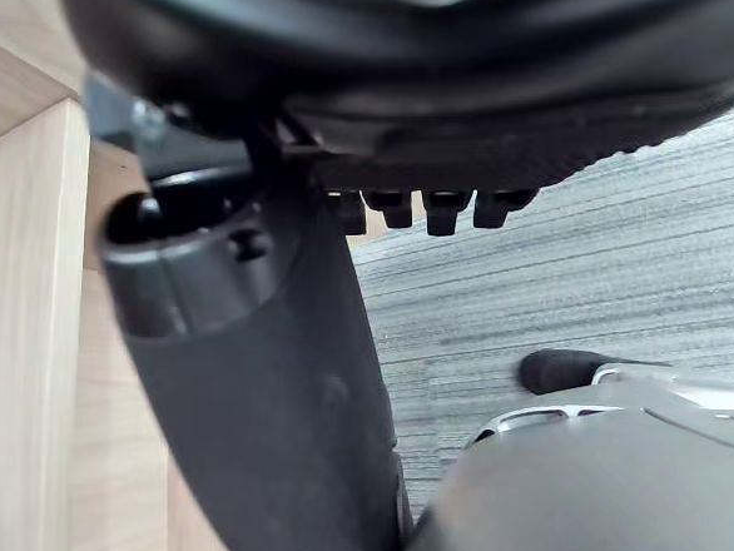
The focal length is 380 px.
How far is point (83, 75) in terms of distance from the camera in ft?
0.81

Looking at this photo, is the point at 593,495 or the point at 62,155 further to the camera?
the point at 62,155

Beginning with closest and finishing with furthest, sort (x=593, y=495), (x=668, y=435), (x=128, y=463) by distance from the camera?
(x=593, y=495), (x=668, y=435), (x=128, y=463)

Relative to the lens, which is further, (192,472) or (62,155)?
(62,155)

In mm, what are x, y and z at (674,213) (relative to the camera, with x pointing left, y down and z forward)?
(-426, -86, 500)

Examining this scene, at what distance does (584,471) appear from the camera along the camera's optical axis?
0.11 m

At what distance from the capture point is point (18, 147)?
0.27 meters

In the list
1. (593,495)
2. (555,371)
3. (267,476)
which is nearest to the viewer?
(267,476)

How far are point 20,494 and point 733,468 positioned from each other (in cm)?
33.9

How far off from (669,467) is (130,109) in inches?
6.03

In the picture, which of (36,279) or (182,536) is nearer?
(36,279)

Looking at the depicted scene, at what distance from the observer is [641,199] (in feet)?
1.70

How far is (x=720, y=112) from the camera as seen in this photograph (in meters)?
0.06

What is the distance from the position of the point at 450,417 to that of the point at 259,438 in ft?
1.83

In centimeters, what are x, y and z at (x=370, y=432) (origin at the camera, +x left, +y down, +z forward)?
(-0.1, 3.4, 8.1)

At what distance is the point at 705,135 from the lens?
0.50 meters

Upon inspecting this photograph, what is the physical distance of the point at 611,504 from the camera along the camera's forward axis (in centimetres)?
9.3

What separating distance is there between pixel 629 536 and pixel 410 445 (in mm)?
541

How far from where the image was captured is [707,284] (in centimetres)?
47.2

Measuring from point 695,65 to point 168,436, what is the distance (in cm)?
9.3

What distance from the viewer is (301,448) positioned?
6.5cm

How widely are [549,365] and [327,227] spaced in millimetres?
524

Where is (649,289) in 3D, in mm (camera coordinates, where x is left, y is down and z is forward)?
(-388, 19, 497)
